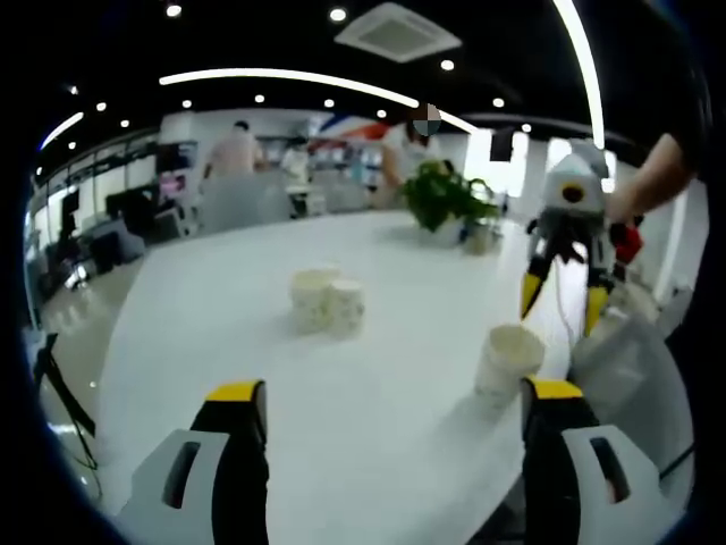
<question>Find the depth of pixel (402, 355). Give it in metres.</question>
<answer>about 0.349 m</answer>
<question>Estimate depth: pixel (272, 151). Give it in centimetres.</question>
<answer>about 412.9 cm</answer>
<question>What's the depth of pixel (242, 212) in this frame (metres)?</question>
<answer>about 0.944 m</answer>
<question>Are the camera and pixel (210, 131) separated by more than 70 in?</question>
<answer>yep</answer>
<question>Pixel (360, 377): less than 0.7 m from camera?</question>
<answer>yep</answer>
